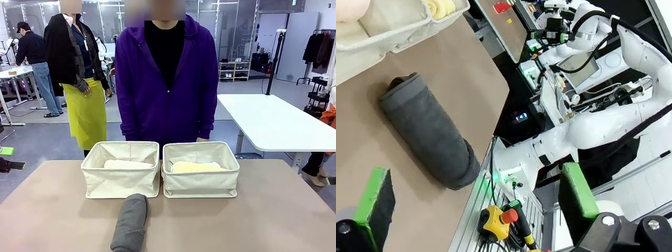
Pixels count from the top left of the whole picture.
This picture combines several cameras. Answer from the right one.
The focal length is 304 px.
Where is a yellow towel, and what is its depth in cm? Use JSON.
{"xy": [440, 5], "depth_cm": 60.1}
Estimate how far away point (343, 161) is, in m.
0.374
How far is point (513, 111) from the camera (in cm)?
276.2
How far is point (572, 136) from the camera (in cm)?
93.4
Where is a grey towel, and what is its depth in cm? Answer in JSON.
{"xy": [430, 142], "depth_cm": 47.5}
